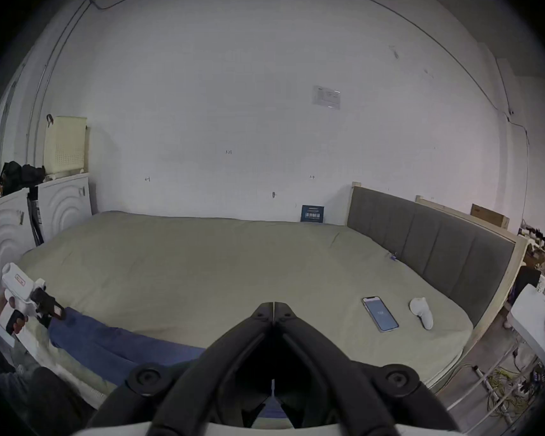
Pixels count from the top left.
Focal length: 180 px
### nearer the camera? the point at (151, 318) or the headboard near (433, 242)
The point at (151, 318).

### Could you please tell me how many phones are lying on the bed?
There is one phone on the bed.

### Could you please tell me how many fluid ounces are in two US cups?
16 fluid ounces.

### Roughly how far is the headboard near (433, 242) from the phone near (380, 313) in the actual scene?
Roughly 15.3 inches.

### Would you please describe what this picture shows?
A wide-angle view of a room with a large bed against a plain white wall, with a few small items on the bed and a black gripper in the foreground.

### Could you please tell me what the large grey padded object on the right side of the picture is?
It is the headboard of a bed.

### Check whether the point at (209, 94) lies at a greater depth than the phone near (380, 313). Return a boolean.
True

